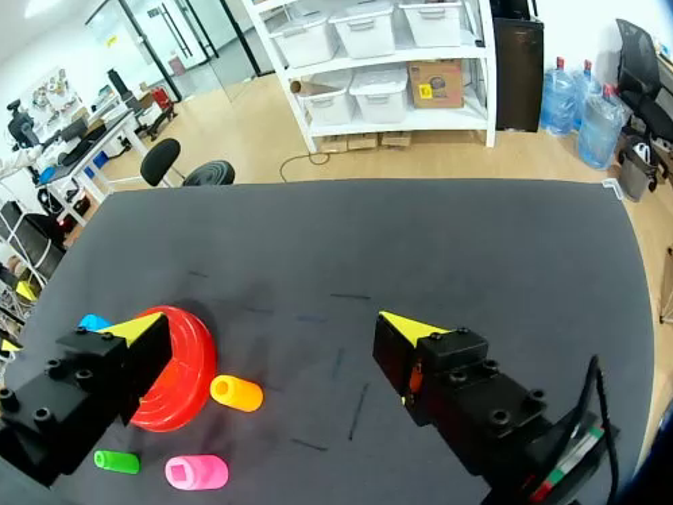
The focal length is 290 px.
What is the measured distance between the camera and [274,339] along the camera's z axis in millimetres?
294

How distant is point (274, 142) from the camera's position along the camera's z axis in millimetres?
1915

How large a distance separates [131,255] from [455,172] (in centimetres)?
140.1

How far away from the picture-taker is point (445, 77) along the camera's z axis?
4.062 ft

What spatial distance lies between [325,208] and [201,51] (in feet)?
13.108

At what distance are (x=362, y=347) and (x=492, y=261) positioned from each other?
164 millimetres

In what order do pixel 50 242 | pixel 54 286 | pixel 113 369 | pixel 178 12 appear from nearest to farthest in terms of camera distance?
pixel 113 369 < pixel 54 286 < pixel 50 242 < pixel 178 12

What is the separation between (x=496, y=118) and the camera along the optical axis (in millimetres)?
1306

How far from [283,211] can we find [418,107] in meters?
1.395

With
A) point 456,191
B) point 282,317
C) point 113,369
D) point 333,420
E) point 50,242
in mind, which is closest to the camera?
point 113,369

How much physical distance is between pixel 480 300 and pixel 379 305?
0.106 m

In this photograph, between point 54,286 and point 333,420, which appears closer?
point 333,420

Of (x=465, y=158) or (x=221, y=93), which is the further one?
(x=221, y=93)

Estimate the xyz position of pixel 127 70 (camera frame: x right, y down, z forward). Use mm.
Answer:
(-3143, -2795, 2851)

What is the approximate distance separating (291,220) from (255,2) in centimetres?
136.9

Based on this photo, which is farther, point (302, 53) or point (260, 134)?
point (260, 134)

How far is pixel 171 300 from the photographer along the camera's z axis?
0.357 metres

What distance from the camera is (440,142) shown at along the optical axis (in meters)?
1.475

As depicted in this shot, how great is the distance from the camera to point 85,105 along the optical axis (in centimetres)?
248.1

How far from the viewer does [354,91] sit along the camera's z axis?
1.324 meters

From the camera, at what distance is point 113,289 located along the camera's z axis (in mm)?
398

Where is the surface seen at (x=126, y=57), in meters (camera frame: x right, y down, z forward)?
(-3.083, -2.944, 2.668)

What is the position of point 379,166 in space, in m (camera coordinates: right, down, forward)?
(0.244, -0.455, 1.492)
